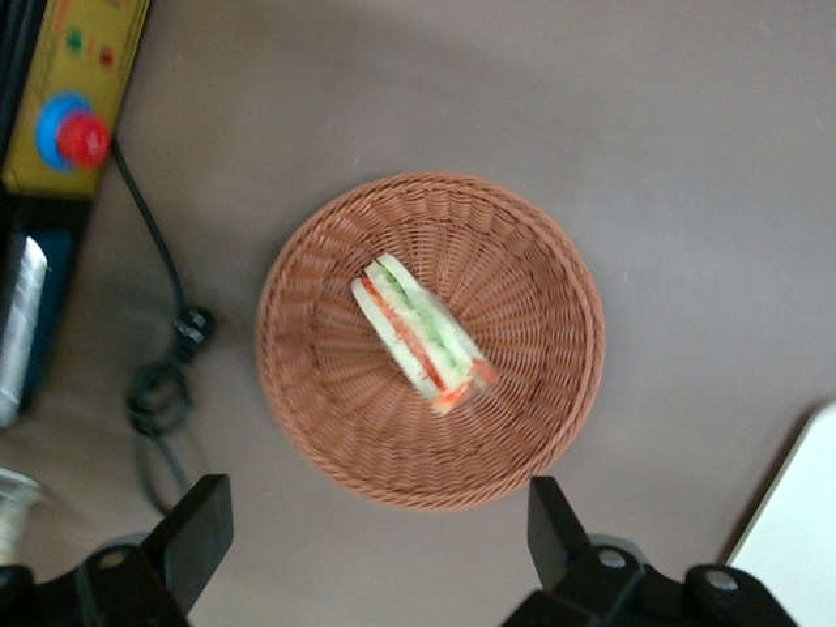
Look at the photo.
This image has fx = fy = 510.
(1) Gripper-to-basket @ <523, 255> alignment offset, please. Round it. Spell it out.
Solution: ten centimetres right; six centimetres up
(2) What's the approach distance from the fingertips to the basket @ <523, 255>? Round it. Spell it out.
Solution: thirty centimetres
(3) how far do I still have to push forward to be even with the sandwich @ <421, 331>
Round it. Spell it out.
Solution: twenty-two centimetres
